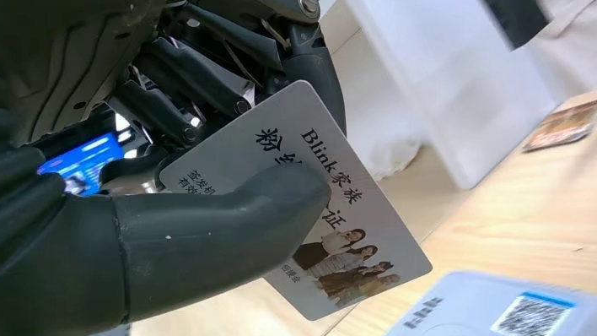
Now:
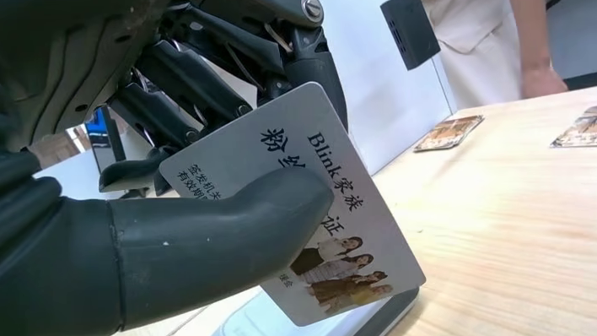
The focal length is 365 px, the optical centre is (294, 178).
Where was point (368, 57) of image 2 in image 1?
[452, 49]
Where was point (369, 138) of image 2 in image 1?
[464, 141]
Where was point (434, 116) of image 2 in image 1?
[540, 110]
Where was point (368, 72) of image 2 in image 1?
[453, 65]
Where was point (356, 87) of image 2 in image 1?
[442, 83]
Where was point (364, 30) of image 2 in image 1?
[444, 19]
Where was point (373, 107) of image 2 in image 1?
[465, 105]
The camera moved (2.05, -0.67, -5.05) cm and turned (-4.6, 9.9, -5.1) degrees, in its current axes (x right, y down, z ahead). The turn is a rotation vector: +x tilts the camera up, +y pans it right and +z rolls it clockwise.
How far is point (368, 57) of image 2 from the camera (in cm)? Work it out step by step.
In image 1: (452, 49)
Lens distortion: small
With the camera's turn undone = (452, 49) rotated by (4.6, -9.9, 5.1) degrees = (397, 36)
Disparity in x = 397 − 368 = 29 px
Pixels from centre = 397 − 294 = 103 px
Depth = (focal length × move right − pixels from centre × move ahead) ÷ disparity = (365 × 2.05 − 103 × (-5.05)) ÷ 29 = (748.25 − (-520.15)) ÷ 29 = 1268.4 ÷ 29 = 43.7 cm
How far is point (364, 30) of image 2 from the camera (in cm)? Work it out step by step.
In image 1: (444, 19)
Lens distortion: small
With the camera's turn undone = (444, 19) rotated by (4.6, -9.9, 5.1) degrees = (393, 4)
Disparity in x = 393 − 364 = 29 px
Pixels from centre = 393 − 294 = 99 px
Depth = (focal length × move right − pixels from centre × move ahead) ÷ disparity = (365 × 2.05 − 99 × (-5.05)) ÷ 29 = (748.25 − (-499.95)) ÷ 29 = 1248.2 ÷ 29 = 43.0 cm
